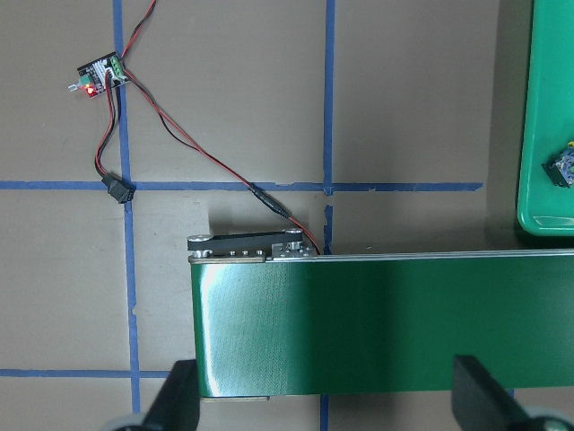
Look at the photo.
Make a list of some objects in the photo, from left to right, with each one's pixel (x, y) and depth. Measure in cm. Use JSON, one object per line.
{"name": "small circuit board", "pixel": [91, 80], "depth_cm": 47.2}
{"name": "black cable connector", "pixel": [123, 191], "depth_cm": 48.2}
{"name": "black cable connector", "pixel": [272, 204], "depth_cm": 49.3}
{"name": "green conveyor belt", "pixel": [318, 326], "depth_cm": 44.1}
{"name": "green plastic tray", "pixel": [544, 208], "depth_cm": 49.8}

